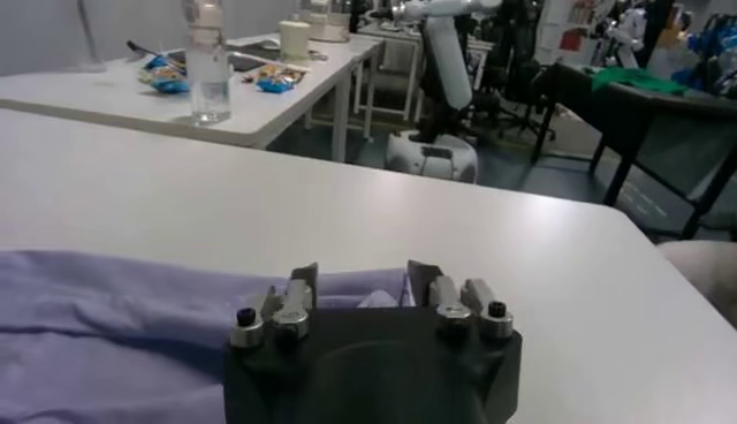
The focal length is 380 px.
Along the camera's viewing axis, the point at (221, 304) is thirty centimetres out.
The point at (547, 264) sits forty-one centimetres from the camera.
The point at (547, 264) and the point at (719, 399) sit about seventeen centimetres from each other.
The point at (719, 399) has a depth from the camera of twenty-seven centimetres.
Of the point at (271, 74) and the point at (37, 249), the more remote from the camera is the point at (271, 74).
The depth of the point at (205, 39) is sixty centimetres.
